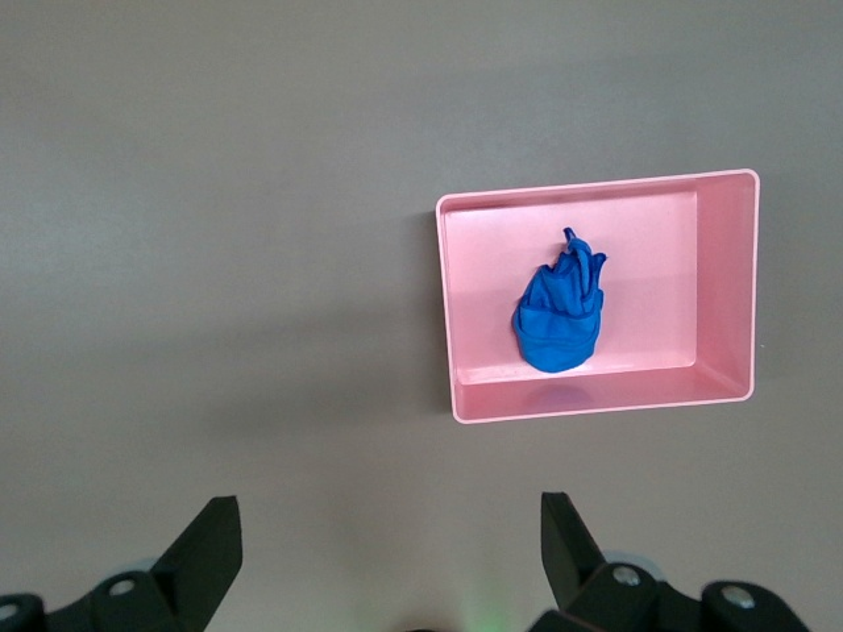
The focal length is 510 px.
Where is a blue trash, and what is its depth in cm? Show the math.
Position in the image: (557, 315)
Endpoints: (534, 367), (595, 254)
Size in pixels = sqrt((595 - 534)^2 + (367 - 254)^2) = 128 px
Physical size ≈ 15.1 cm
Distance from the camera = focal length * physical size / size in pixels = 510 * 15.1 / 128 = 60.2 cm
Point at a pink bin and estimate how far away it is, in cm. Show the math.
Position in the image: (677, 236)
Endpoints: (445, 309), (755, 284)
Size in pixels = sqrt((755 - 445)^2 + (309 - 284)^2) = 311 px
Physical size ≈ 33.2 cm
Distance from the camera = focal length * physical size / size in pixels = 510 * 33.2 / 311 = 54.4 cm
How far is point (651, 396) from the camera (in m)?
0.56
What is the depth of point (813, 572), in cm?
68.1
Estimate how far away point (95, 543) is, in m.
0.69
